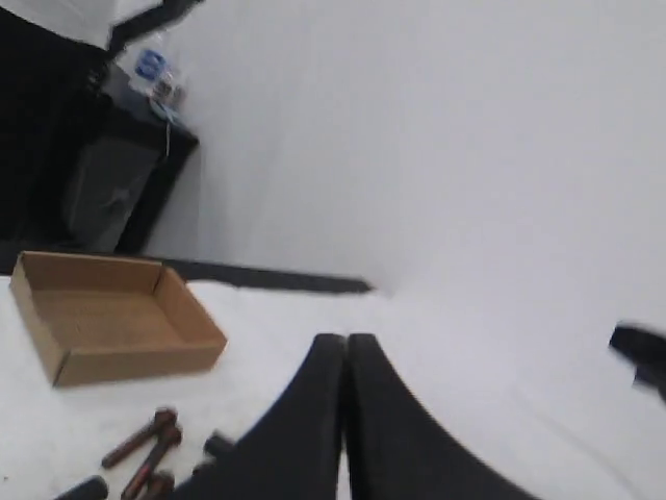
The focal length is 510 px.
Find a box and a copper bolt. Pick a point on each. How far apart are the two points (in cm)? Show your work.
Box: pixel (107, 318), depth ≈ 52.3 cm
Copper bolt: pixel (164, 417), depth ≈ 42.0 cm
Difference in the image plane ≈ 11.1 cm
Depth difference = 52.3 - 42.0 = 10.3 cm
Distance = sqrt(difference in the image plane^2 + depth difference^2) = sqrt(11.1^2 + 10.3^2) = 15.1 cm
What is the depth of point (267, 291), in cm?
75.7
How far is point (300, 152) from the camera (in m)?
1.177
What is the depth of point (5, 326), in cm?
44.9
